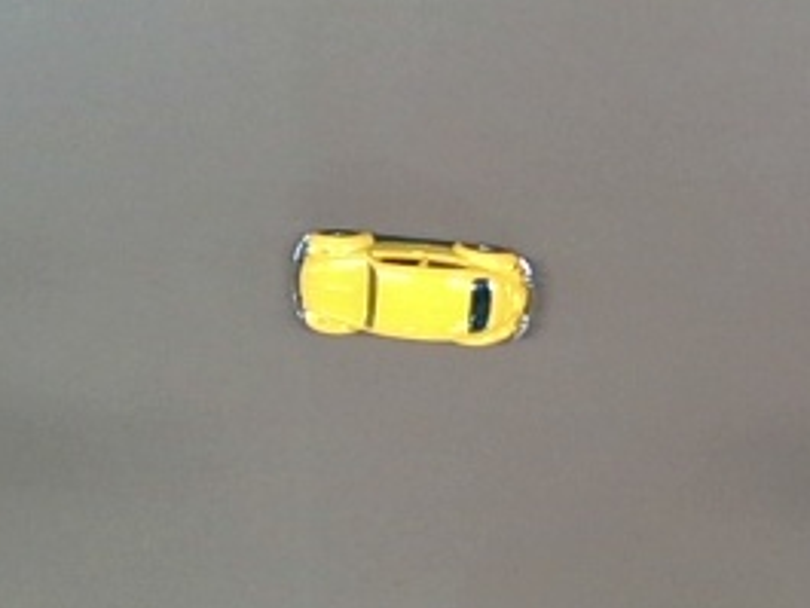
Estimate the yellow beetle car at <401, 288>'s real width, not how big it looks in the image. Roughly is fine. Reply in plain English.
Probably around 45 millimeters.
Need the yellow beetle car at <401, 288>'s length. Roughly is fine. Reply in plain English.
I'd say 109 millimeters.
